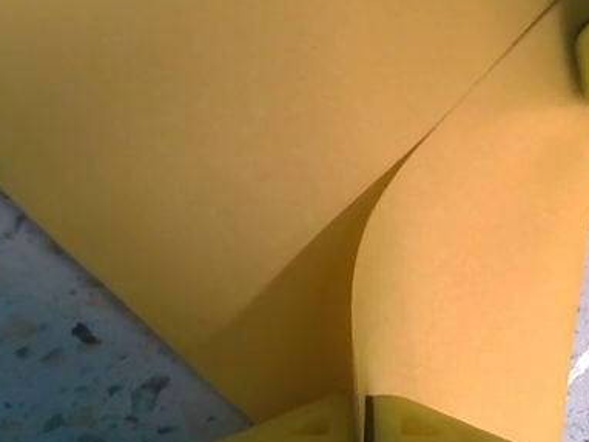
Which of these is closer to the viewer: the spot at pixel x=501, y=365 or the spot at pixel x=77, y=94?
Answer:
The spot at pixel x=77, y=94 is the nearer one.
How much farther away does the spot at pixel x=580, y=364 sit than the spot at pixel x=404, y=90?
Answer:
Something like 0.023 m.
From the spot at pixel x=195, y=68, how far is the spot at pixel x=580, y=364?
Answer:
That's roughly 0.088 m.
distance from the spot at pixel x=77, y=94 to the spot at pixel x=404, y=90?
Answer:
Roughly 0.044 m.
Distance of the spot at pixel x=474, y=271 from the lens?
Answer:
The spot at pixel x=474, y=271 sits about 0.096 m away.
